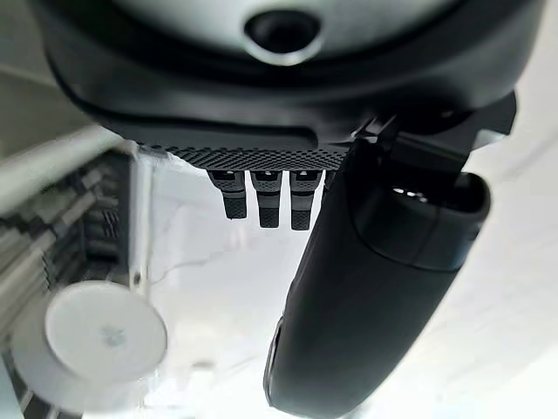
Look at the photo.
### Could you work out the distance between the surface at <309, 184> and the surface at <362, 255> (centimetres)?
10.0 cm

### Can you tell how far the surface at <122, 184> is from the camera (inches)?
Around 15.6 in.

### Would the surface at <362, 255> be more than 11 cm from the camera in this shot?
No.

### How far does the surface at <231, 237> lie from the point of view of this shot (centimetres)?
Estimated at 66.0 cm.

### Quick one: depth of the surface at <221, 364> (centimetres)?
Maybe 88.9 cm.

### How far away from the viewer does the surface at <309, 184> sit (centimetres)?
Around 15.9 cm.

